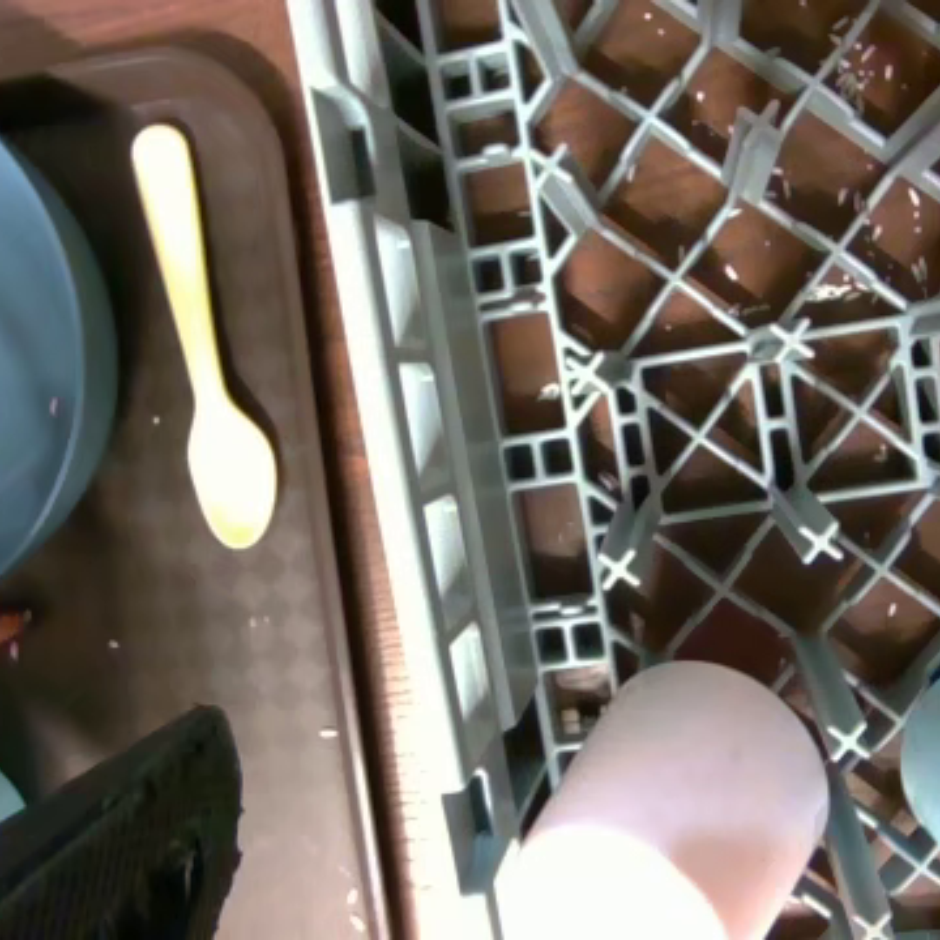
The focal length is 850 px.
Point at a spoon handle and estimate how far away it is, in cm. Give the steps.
Position in the image: (160, 152)
Endpoints: (155, 127), (209, 398)
Size in pixels = √((209 − 155)² + (398 − 127)²) = 276 px
Physical size ≈ 10.3 cm
Distance from the camera = focal length × physical size / size in pixels = 850 × 10.3 / 276 = 31.7 cm
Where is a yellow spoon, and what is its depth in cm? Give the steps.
Position in the image: (231, 455)
Endpoints: (148, 129), (252, 545)
Size in pixels = √((252 − 148)² + (545 − 129)²) = 429 px
Physical size ≈ 16.1 cm
Distance from the camera = focal length × physical size / size in pixels = 850 × 16.1 / 429 = 31.9 cm
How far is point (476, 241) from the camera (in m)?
0.302
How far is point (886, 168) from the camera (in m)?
0.286
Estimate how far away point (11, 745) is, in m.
0.357
